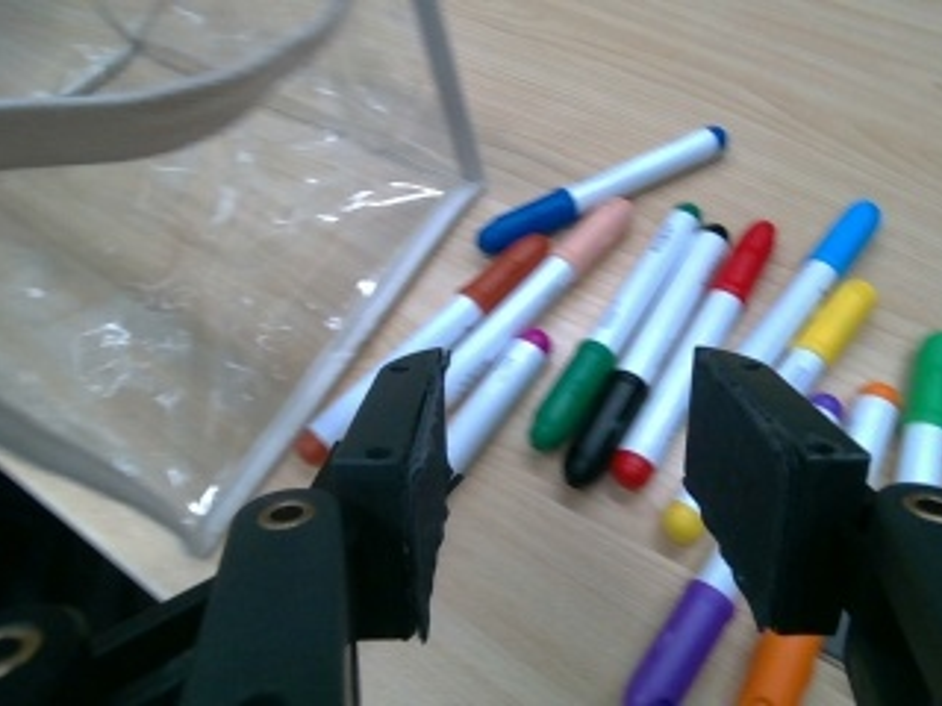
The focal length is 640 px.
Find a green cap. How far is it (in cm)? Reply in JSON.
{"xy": [937, 363], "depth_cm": 24.4}
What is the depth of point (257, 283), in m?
0.287
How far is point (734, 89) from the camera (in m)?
0.345
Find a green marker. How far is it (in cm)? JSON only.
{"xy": [563, 410], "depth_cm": 23.7}
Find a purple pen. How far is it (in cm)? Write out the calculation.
Pixel: (672, 660)
Edges: (667, 624), (712, 652)
Span in pixels = sqrt((712 - 667)**2 + (652 - 624)**2) = 53 px
Physical span ~ 1.6 cm
Depth = focal length * physical span / span in pixels = 640 * 1.6 / 53 = 19.3 cm
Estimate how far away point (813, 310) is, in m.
0.262
